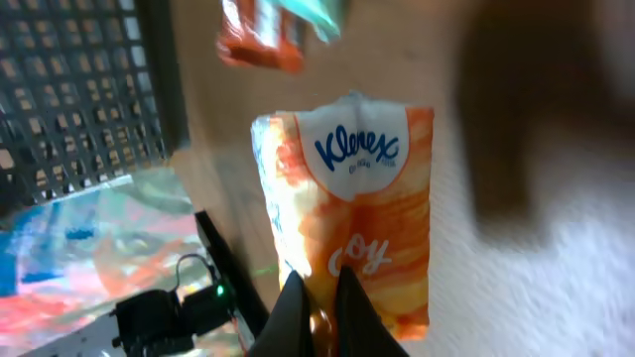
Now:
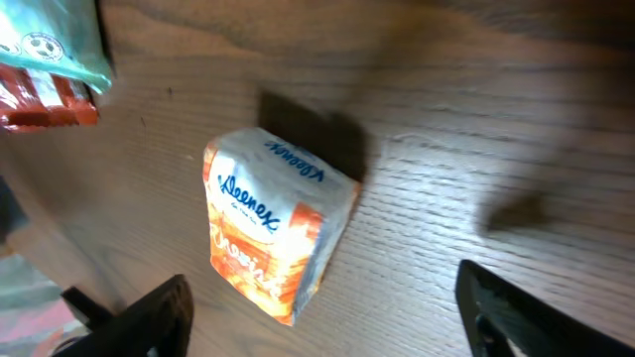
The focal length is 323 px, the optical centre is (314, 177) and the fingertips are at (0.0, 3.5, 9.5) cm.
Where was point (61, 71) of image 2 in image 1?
[297, 9]
